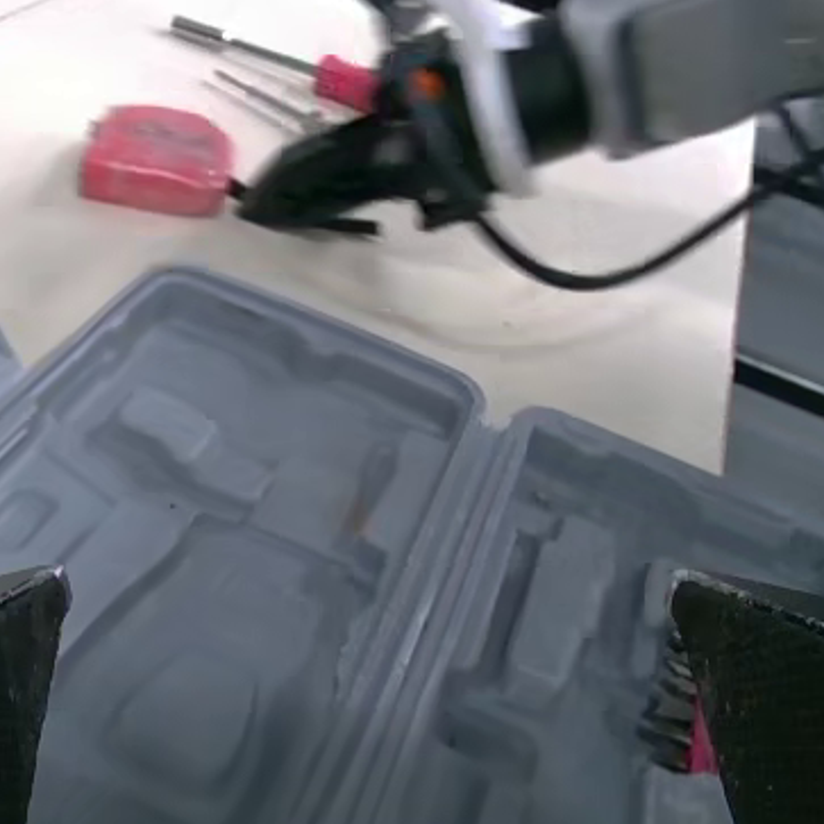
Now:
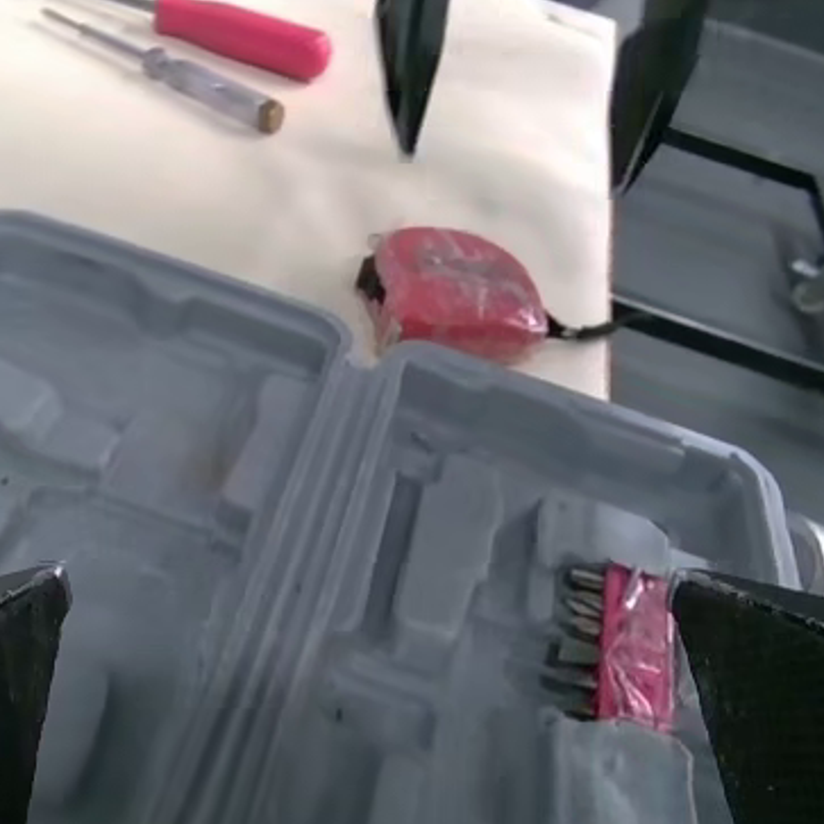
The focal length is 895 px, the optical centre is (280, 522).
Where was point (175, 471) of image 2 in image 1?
[320, 510]
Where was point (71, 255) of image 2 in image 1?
[238, 307]
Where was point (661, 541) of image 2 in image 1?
hidden
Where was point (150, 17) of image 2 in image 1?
[311, 80]
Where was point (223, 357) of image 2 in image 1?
[366, 409]
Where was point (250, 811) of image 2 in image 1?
[375, 815]
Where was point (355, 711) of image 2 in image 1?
[468, 740]
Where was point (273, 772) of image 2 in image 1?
[396, 785]
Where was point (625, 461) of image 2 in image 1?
[735, 535]
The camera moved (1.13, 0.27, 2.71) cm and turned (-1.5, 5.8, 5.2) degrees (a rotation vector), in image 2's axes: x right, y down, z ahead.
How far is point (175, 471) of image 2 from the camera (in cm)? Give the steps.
Same point in image 1: (320, 510)
Lens distortion: small
Without the rotation = (320, 510) rotated by (1.5, -5.8, -5.2) degrees = (227, 487)
Disparity in x = 227 - 175 = 52 px
Pixels from centre = 227 - 280 = -53 px
Depth = (focal length × move right - pixels from centre × move ahead) / disparity = (895 × 1.13 - (-53) × 2.71) / 52 = (1011.35 - (-143.63)) / 52 = 1154.98 / 52 = 22.2 cm
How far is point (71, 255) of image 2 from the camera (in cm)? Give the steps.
Same point in image 1: (238, 307)
Lens distortion: small
Without the rotation = (238, 307) rotated by (1.5, -5.8, -5.2) degrees = (125, 288)
Disparity in x = 125 - 71 = 54 px
Pixels from centre = 125 - 280 = -155 px
Depth = (focal length × move right - pixels from centre × move ahead) / disparity = (895 × 1.13 - (-155) × 2.71) / 54 = (1011.35 - (-420.05)) / 54 = 1431.4 / 54 = 26.5 cm
